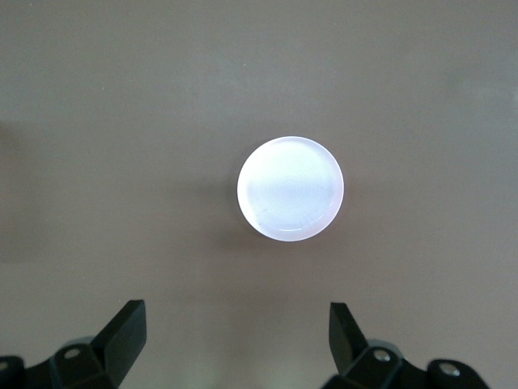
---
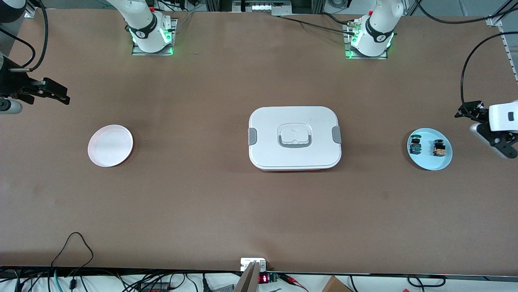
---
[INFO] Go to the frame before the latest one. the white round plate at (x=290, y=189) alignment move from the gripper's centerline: right by 0.066 m; up by 0.025 m
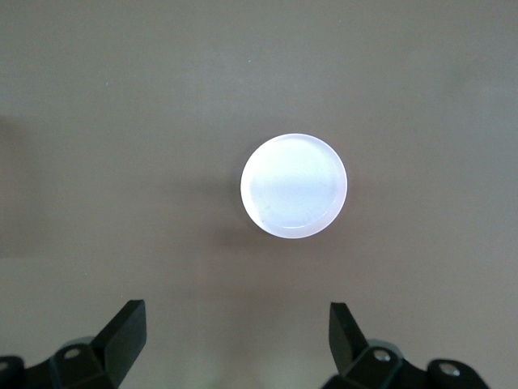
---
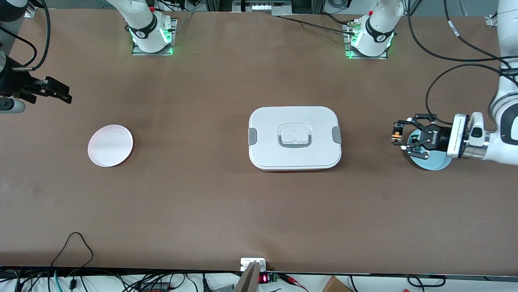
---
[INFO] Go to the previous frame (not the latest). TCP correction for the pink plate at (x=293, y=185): right by 0.073 m; up by 0.032 m
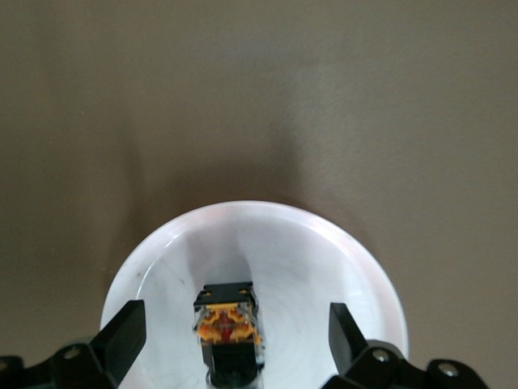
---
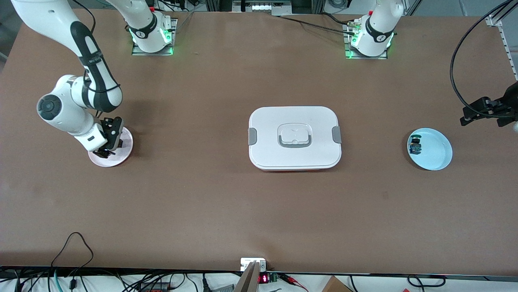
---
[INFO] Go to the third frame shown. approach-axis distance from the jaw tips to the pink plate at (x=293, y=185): 0.401 m
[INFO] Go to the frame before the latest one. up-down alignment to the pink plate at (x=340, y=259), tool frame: up by 0.018 m
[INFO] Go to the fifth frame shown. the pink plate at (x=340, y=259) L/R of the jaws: right
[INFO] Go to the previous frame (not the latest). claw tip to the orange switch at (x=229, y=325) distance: 0.018 m
